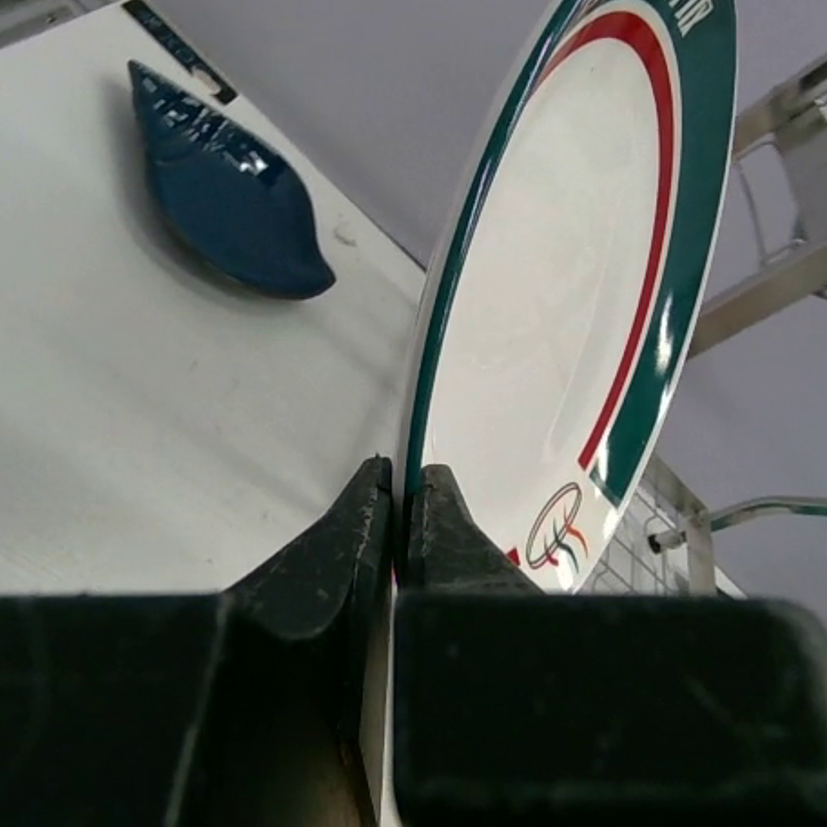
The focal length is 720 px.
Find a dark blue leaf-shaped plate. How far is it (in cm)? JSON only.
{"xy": [234, 202], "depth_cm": 53.9}
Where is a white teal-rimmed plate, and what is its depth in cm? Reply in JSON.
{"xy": [561, 300], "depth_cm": 20.9}
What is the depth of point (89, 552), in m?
0.377
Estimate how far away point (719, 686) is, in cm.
3.2
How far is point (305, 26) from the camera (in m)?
0.627
